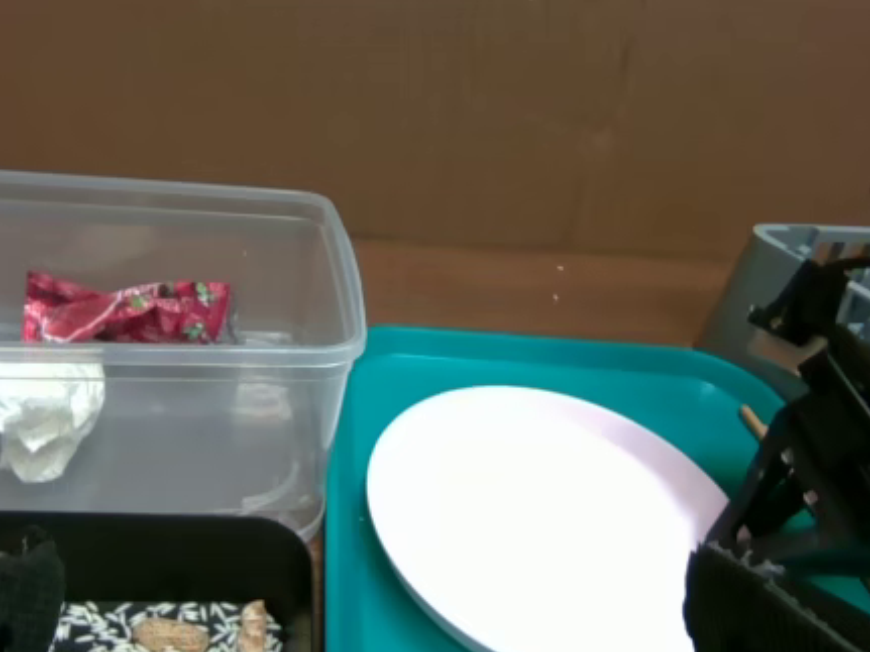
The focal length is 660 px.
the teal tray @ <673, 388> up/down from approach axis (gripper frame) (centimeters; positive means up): -16
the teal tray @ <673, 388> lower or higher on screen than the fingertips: higher
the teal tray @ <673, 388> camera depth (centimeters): 46
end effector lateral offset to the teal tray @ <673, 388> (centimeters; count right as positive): 21
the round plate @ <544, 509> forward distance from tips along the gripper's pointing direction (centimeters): 19
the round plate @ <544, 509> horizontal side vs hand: right
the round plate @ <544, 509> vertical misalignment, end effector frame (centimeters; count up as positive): -15
